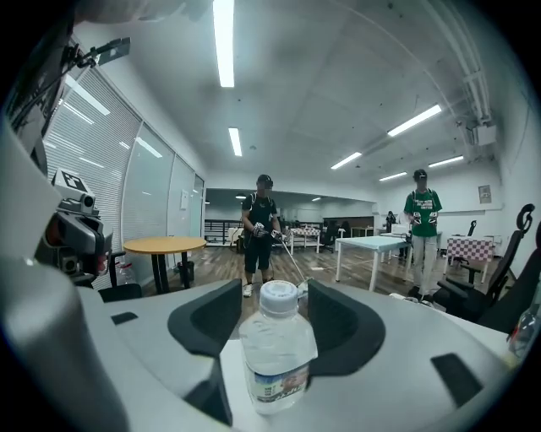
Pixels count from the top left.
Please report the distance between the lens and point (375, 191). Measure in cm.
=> 562
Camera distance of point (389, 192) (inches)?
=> 186
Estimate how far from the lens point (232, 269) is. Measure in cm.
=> 256
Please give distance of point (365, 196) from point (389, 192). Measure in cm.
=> 116
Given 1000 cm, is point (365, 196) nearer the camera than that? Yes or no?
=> Yes.
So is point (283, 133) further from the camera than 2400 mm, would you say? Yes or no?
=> Yes.
